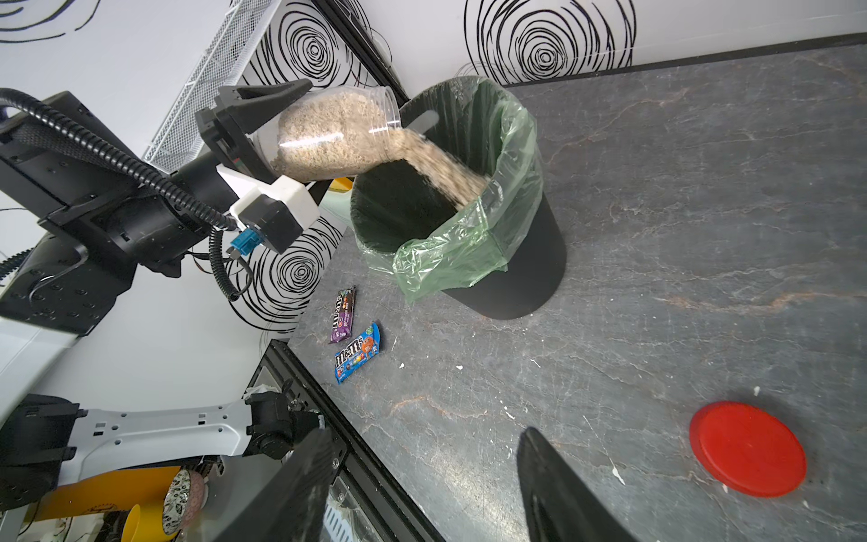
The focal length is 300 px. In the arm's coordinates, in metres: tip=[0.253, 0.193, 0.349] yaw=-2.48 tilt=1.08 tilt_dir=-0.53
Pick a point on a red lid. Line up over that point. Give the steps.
Red lid: pixel (748, 448)
Going straight down, the gripper lands at: (599, 449)
Error right in the image ≈ 0.120 m
Error up in the image ≈ 0.001 m
Image right, in the arm's axes = (cos(yaw), sin(yaw)) = (cos(-2.48), sin(-2.48)) = (-0.789, -0.614)
Image up, in the arm's axes = (-sin(yaw), cos(yaw)) = (0.614, -0.789)
Move = error right × image right + error up × image up = 0.120 × (-0.789, -0.614) + 0.001 × (0.614, -0.789) = (-0.094, -0.074) m
Goal = tip + move = (0.253, 0.193) + (-0.094, -0.074) = (0.159, 0.119) m
Distance to move = √((-0.094)² + (-0.074)²) = 0.120 m
Already lined up (within 0.02 m)? 0.120 ≥ 0.02, so no
